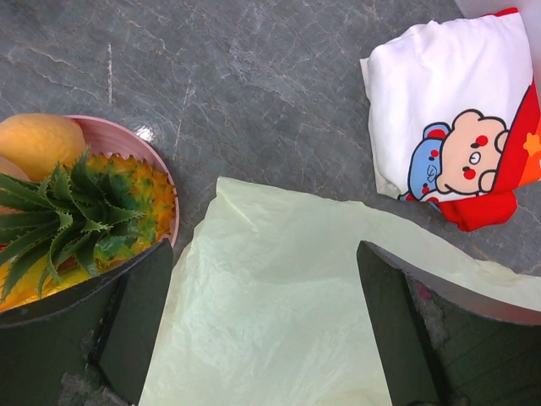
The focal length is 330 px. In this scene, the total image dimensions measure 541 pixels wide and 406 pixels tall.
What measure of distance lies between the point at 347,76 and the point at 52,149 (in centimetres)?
32.2

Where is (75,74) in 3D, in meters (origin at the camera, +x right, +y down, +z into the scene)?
(-0.208, -0.139, 0.353)

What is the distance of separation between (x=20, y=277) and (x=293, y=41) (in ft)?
1.145

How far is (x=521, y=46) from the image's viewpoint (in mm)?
359

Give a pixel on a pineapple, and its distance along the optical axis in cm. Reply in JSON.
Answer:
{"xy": [127, 199], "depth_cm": 25.6}

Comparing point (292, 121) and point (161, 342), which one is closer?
point (161, 342)

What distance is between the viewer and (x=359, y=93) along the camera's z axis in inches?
15.73

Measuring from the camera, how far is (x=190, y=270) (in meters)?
0.234

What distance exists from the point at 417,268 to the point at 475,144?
0.331 meters

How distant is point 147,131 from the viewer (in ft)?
1.201

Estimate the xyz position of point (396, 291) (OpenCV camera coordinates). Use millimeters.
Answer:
(41, 28, 106)

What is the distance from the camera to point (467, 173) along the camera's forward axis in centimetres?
37.3

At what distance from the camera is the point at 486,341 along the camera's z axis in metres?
0.063

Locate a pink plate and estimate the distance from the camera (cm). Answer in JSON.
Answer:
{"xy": [142, 144], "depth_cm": 33.9}

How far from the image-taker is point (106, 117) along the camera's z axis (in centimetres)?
35.9

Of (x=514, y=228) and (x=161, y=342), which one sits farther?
(x=514, y=228)

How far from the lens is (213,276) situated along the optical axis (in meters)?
0.226

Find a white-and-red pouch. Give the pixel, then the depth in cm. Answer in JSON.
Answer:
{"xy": [439, 110], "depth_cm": 37.2}

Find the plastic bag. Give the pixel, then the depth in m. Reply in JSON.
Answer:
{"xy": [279, 304], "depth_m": 0.226}

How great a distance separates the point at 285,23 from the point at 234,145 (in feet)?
0.506

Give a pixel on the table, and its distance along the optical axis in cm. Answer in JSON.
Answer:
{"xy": [254, 76], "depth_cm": 38.0}
